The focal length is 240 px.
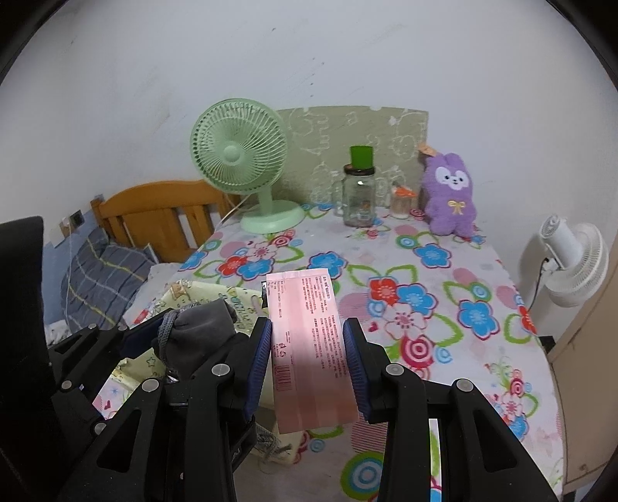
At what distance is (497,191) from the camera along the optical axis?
1.691 ft

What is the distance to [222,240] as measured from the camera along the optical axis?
0.565 metres

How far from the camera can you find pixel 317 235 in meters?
0.542

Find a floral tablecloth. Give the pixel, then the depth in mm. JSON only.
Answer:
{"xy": [443, 309], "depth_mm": 327}

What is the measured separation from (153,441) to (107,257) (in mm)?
1166

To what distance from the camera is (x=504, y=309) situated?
0.299 m

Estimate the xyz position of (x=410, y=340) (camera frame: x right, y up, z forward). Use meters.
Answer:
(0.141, -0.103, 0.294)

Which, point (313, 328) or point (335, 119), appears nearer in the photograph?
point (313, 328)

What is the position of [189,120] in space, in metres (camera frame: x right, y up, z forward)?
(-0.382, 0.467, 0.599)

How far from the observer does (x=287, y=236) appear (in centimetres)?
54.8

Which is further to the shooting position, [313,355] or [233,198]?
[233,198]

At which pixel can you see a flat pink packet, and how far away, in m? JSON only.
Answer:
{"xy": [309, 347], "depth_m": 0.116}

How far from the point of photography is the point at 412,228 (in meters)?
0.532

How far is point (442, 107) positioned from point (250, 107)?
1.560 feet

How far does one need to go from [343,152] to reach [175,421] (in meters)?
0.657

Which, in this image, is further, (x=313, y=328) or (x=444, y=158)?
(x=444, y=158)

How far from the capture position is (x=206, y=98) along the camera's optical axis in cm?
54.7

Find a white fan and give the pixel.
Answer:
(571, 263)

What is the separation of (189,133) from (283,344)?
78.8 centimetres

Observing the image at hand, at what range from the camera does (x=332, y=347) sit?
0.115 metres
